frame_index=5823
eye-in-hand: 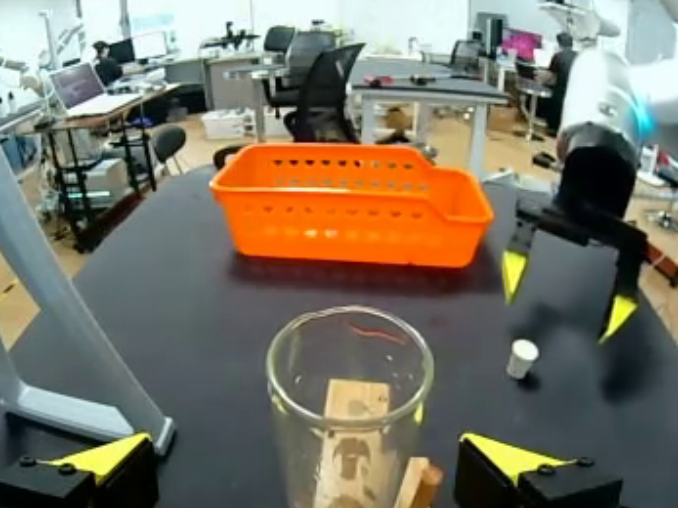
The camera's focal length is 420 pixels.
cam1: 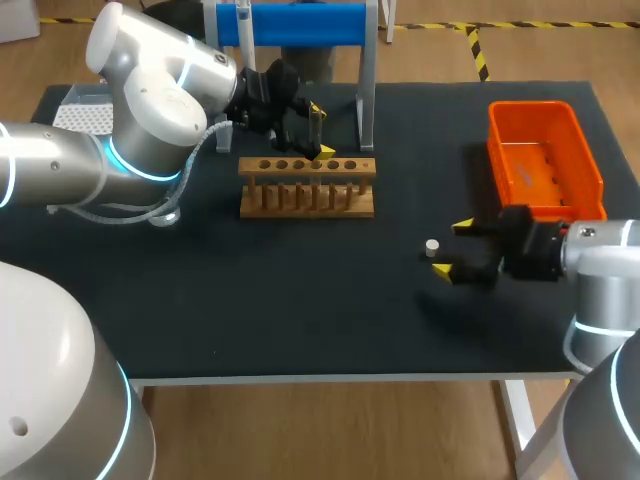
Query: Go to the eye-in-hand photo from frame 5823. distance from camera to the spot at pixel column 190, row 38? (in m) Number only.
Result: 4.63
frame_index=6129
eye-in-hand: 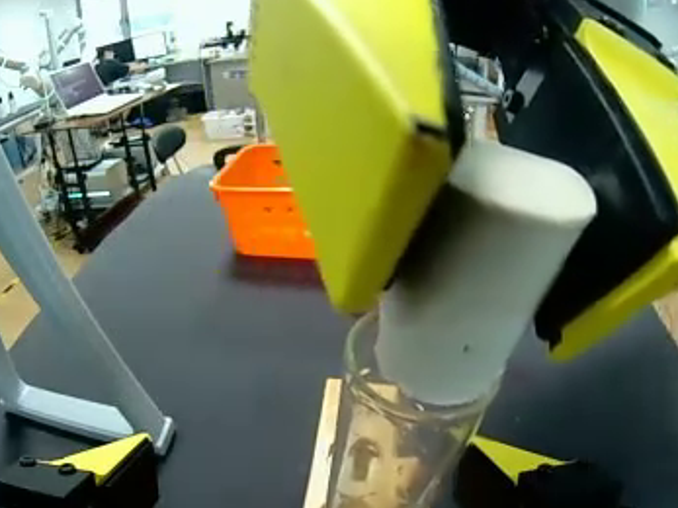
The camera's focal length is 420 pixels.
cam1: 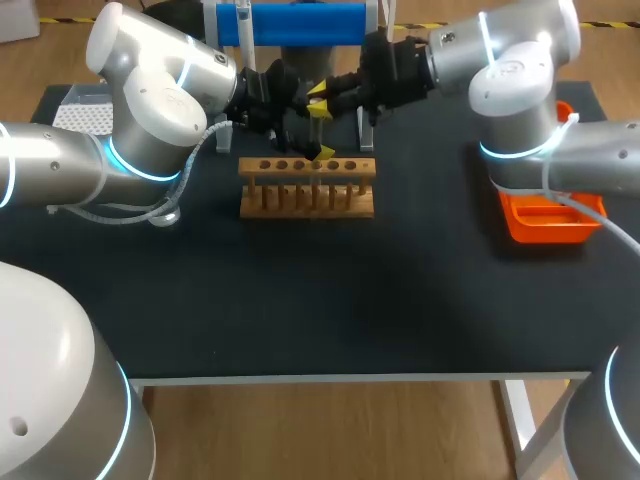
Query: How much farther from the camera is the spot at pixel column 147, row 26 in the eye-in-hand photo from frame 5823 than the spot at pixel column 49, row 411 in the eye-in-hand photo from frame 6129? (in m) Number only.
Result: 4.37
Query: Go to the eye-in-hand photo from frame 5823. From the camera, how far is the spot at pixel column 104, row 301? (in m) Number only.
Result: 0.38
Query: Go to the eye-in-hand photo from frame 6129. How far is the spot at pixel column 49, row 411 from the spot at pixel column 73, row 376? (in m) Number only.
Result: 0.05
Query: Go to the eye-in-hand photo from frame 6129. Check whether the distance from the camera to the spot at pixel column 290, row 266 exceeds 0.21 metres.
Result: yes
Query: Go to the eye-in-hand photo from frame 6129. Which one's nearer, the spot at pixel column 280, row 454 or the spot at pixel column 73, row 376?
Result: spot at pixel column 280, row 454
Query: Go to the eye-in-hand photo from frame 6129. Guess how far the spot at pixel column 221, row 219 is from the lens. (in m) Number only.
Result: 0.53
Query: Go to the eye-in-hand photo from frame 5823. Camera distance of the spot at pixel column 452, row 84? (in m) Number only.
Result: 1.72
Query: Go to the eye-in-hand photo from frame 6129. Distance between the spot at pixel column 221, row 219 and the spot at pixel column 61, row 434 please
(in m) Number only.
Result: 0.35
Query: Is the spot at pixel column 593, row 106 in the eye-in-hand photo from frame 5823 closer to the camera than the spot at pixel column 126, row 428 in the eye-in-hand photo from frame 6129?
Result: no
